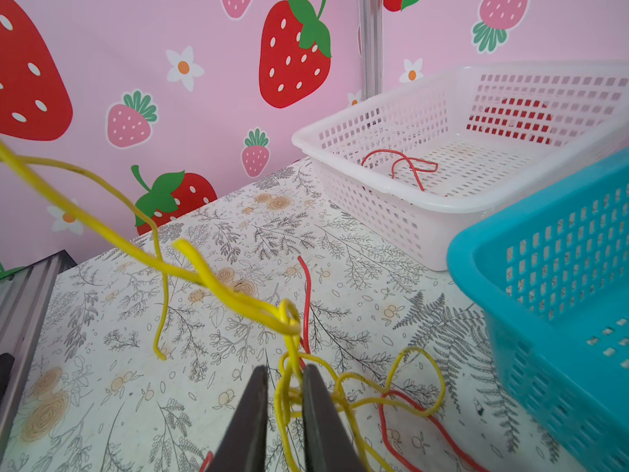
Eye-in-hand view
Q1. Please tell me the depth of the spot at (x=390, y=212) as seen from the camera.
A: 3.3cm
B: 13.4cm
C: 6.6cm
D: 27.2cm
A1. D

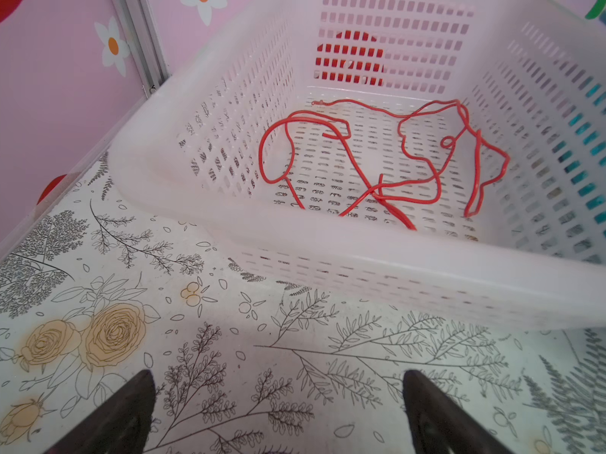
Q2. Please tell me the depth of the spot at (x=585, y=86) as seen from the camera.
A: 19.6cm
B: 31.8cm
C: 84.0cm
D: 51.7cm
A2. A

